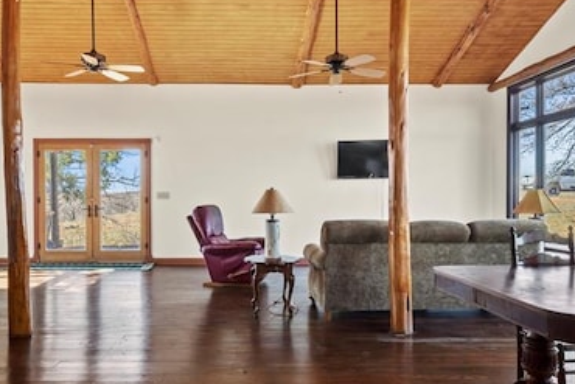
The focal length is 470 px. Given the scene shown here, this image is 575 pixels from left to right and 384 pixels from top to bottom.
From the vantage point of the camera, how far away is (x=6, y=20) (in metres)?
3.79

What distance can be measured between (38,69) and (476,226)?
22.2 feet

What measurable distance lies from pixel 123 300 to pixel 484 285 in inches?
157

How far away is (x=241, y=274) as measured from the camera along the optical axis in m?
5.93

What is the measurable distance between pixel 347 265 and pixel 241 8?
154 inches

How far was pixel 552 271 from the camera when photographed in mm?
2631

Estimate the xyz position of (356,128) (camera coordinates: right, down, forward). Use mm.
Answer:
(1154, -1104, 8307)

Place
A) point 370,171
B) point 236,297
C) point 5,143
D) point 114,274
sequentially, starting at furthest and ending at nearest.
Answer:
1. point 370,171
2. point 114,274
3. point 236,297
4. point 5,143

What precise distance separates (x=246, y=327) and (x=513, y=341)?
214 centimetres

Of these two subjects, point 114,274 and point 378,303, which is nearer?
point 378,303

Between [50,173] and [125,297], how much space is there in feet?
12.1

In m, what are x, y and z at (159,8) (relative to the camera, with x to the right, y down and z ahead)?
(-1.77, -2.51, 6.26)

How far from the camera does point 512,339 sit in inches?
157

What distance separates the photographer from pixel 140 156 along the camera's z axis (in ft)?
25.8

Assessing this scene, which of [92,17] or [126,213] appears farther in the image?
[126,213]

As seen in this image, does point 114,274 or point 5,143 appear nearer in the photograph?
point 5,143

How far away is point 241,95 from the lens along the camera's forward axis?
8.07m

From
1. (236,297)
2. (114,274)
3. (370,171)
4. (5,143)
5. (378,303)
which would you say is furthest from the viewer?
(370,171)

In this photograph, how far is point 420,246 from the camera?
15.1 ft

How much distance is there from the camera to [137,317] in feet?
14.4

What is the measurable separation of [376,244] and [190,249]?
4.23 meters

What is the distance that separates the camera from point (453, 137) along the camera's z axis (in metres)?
8.58

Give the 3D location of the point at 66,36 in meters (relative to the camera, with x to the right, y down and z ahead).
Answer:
(-3.28, -2.29, 6.62)
